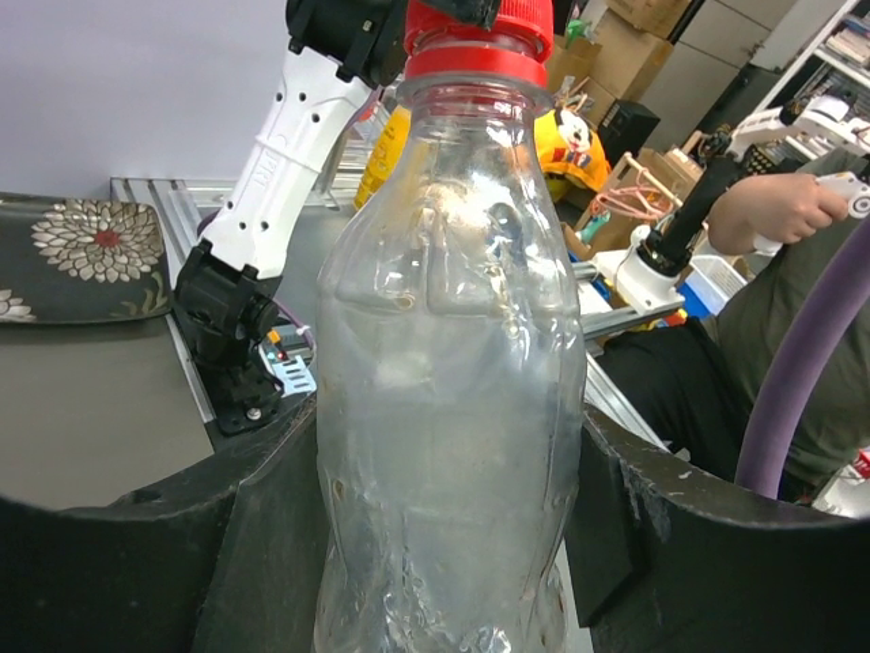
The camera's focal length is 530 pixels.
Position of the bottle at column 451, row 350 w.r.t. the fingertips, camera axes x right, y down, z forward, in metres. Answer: (0.001, -0.015, -0.056)
